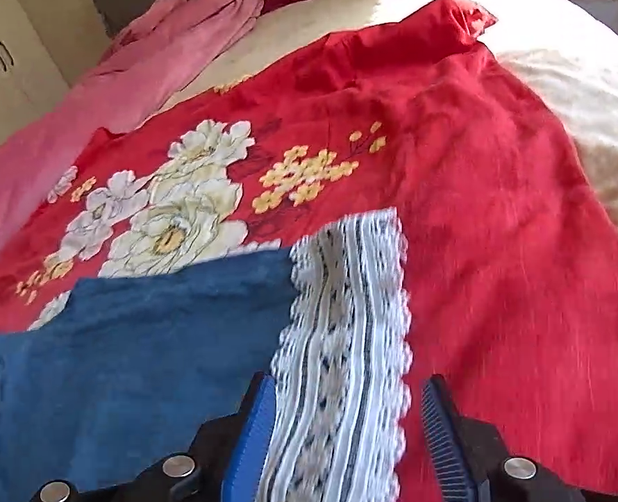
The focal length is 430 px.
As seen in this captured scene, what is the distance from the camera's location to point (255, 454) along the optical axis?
0.090 meters

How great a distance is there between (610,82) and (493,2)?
409 millimetres

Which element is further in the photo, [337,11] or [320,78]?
[337,11]

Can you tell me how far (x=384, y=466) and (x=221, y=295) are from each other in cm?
15.0

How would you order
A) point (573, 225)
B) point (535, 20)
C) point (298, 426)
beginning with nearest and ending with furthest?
1. point (298, 426)
2. point (573, 225)
3. point (535, 20)

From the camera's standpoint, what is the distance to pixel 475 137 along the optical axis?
0.262 metres

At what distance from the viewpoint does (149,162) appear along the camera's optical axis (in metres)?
0.536

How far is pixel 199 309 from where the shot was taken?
259mm

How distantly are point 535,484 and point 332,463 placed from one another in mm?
101

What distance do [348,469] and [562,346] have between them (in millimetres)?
101

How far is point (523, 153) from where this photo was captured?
0.242m

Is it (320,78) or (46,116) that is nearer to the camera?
(320,78)

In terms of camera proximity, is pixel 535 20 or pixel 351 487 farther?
pixel 535 20

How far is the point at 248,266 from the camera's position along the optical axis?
0.259m

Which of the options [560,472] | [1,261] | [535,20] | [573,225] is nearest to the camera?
[560,472]

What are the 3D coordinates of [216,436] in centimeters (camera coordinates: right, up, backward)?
(-2.2, -4.1, -8.8)

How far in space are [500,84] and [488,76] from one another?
0.096ft

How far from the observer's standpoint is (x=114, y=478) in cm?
20.2

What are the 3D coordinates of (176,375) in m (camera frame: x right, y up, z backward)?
(-0.079, -0.071, -0.235)

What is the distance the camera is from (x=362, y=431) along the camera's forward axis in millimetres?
154

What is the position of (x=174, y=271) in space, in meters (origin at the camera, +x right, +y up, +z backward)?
(-0.106, -0.015, -0.324)

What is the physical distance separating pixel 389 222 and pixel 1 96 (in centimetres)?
299.8

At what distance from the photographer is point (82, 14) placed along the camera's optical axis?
2215 millimetres
